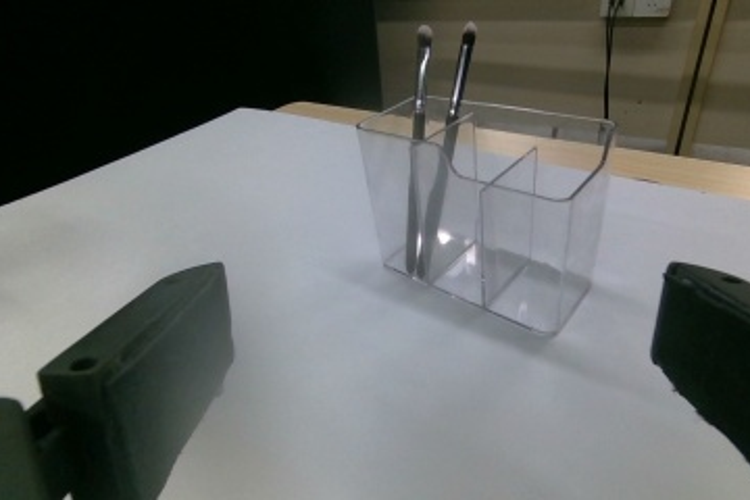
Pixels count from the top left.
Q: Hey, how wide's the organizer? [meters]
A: about 0.130 m
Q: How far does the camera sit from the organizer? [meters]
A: about 0.215 m
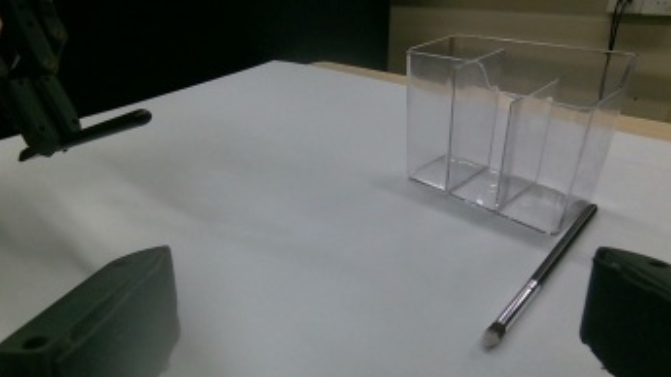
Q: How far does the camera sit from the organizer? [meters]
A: about 0.245 m
